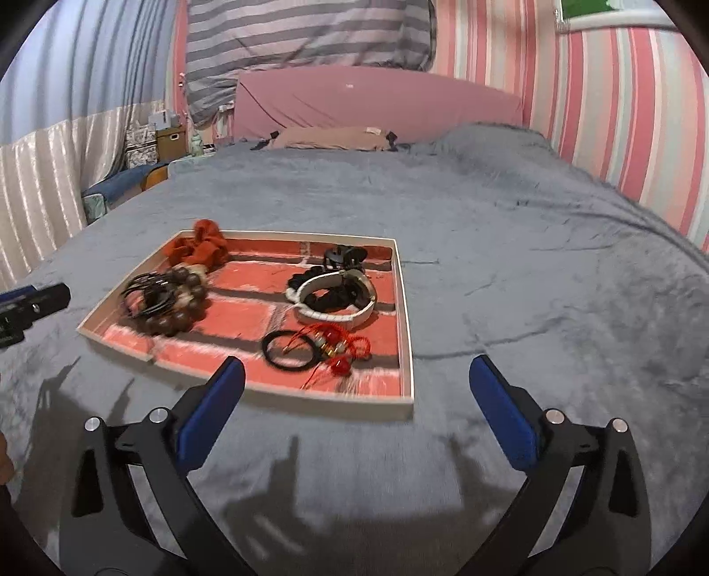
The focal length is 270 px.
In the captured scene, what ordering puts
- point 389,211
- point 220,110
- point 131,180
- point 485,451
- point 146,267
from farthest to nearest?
point 220,110 → point 131,180 → point 389,211 → point 146,267 → point 485,451

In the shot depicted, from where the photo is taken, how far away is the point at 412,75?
1.36 meters

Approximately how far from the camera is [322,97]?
1451 millimetres

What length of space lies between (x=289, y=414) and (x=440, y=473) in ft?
0.37

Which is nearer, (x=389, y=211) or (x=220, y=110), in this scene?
(x=389, y=211)

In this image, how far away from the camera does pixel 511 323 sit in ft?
0.88

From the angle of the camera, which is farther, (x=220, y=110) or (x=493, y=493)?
(x=220, y=110)

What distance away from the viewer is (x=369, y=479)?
0.464 ft

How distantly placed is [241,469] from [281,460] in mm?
28

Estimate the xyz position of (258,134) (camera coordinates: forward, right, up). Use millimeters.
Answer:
(1561, -642, 990)

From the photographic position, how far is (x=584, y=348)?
218 millimetres

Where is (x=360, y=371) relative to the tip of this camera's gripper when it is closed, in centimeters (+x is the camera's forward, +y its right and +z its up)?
(8.8, 0.4, -3.6)

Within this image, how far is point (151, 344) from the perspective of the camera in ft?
0.71

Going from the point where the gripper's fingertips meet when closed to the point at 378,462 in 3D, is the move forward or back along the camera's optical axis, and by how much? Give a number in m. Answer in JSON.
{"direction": "forward", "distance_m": 0.023}

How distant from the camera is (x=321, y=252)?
367 millimetres

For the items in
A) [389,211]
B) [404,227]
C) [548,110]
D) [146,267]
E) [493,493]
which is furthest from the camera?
[548,110]

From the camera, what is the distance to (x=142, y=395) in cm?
16.6

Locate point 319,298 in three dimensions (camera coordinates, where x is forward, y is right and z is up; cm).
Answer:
(27.0, -3.4, -1.6)

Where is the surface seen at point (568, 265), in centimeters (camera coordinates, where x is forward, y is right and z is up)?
(34.8, 35.1, 2.7)

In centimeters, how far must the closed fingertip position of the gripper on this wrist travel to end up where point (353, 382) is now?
8.9

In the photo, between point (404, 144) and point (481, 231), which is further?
point (404, 144)

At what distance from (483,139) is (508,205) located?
2.681 feet

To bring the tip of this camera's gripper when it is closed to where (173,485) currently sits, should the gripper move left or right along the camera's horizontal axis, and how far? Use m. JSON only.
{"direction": "left", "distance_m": 0.043}

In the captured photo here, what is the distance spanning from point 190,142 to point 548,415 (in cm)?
239.1

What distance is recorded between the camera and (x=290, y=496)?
0.13 m

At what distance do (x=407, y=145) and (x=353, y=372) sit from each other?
156.4cm

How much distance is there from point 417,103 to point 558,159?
916 mm
